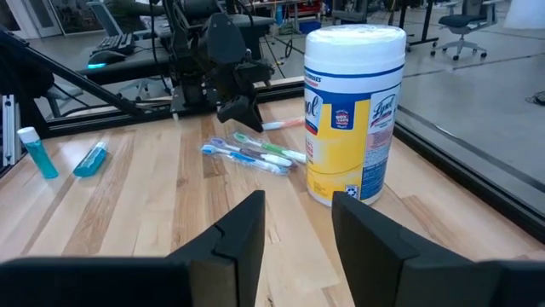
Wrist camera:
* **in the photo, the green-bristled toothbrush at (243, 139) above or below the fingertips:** above
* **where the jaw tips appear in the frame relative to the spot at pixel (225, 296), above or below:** above
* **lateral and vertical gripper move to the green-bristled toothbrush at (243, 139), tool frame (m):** left: 0.069, then down: 0.107
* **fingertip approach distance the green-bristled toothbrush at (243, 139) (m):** 0.421
